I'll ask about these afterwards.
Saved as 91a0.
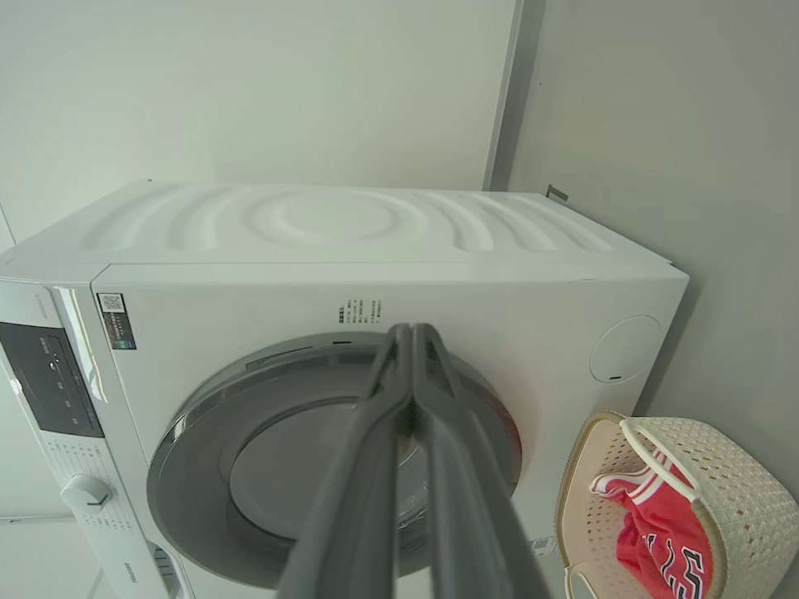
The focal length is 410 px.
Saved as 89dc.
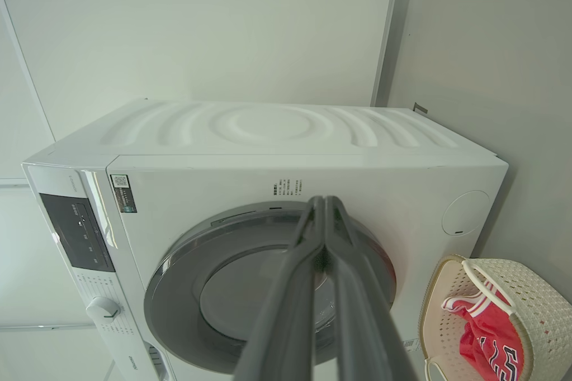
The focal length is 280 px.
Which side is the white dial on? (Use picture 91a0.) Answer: left
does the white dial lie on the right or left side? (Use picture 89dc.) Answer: left
